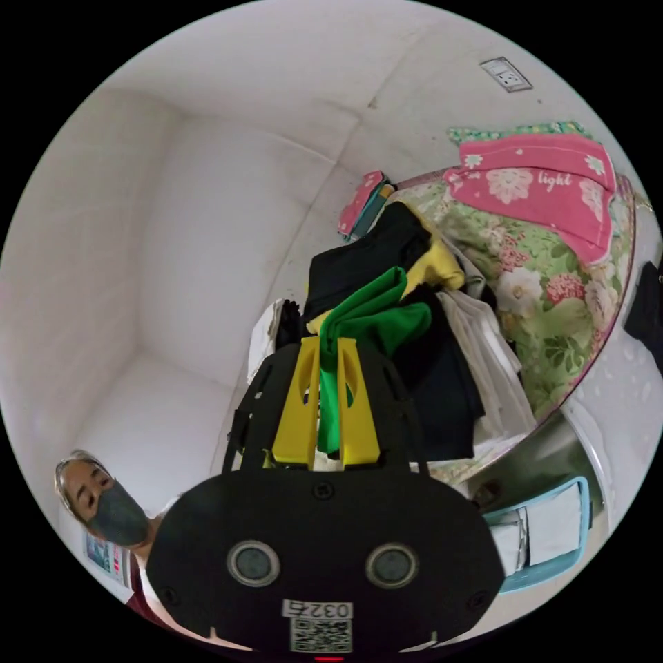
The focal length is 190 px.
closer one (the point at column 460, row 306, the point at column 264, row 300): The point at column 460, row 306.
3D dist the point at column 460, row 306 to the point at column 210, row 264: 1.964 meters.
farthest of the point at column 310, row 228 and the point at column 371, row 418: The point at column 310, row 228.
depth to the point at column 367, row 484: 0.045 meters.
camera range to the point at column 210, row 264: 1.548 meters.
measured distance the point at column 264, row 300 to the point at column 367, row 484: 1.886 meters.
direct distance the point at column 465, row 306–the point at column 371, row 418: 0.259 meters.
